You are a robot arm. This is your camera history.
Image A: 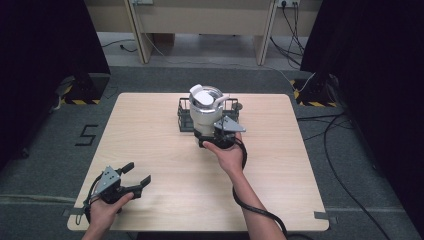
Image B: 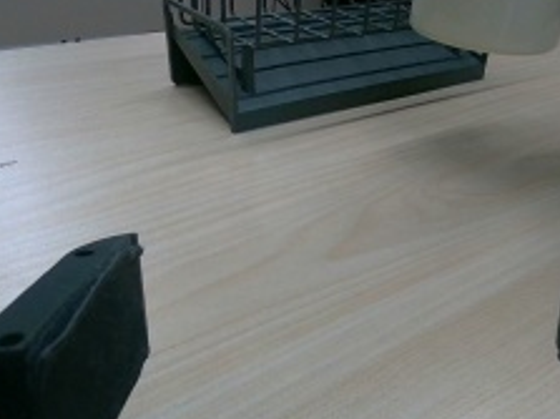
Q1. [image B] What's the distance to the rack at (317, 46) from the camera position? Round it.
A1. roughly 40 cm

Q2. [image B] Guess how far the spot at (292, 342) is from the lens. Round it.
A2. roughly 19 cm

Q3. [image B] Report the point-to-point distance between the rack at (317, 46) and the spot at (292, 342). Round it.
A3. roughly 27 cm

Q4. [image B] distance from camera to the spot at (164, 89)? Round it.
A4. roughly 40 cm

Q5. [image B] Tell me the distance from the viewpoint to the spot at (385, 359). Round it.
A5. roughly 19 cm

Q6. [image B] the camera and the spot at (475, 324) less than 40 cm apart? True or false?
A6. true

